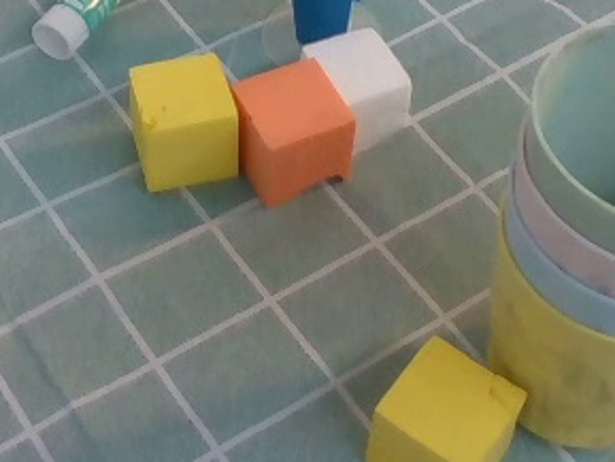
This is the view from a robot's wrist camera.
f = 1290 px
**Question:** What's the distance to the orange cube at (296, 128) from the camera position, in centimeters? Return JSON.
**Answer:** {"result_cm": 46.5}

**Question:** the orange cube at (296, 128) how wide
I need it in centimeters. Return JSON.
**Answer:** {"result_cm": 4.3}

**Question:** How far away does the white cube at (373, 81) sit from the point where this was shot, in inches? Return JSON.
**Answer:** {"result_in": 19.4}

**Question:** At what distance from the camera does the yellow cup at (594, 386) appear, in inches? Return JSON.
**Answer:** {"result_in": 14.9}

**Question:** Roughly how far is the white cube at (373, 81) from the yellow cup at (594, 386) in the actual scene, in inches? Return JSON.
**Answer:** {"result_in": 6.2}

